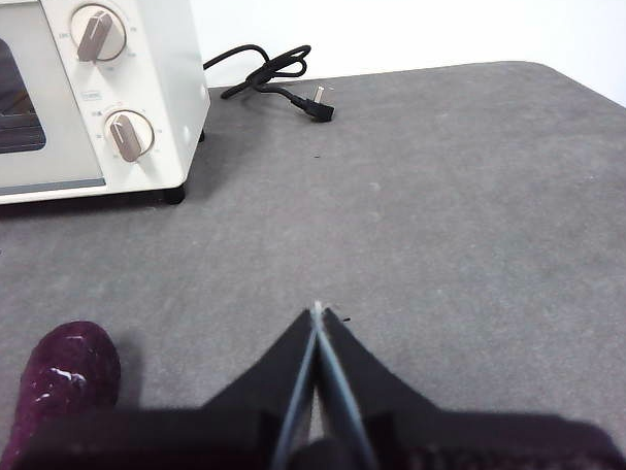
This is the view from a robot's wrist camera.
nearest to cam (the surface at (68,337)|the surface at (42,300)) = The surface at (68,337).
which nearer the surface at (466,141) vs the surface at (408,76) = The surface at (466,141).
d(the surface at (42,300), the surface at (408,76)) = 583 mm.
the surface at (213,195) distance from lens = 437 mm.
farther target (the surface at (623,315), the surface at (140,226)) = The surface at (140,226).
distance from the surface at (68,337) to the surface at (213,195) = 215 mm.
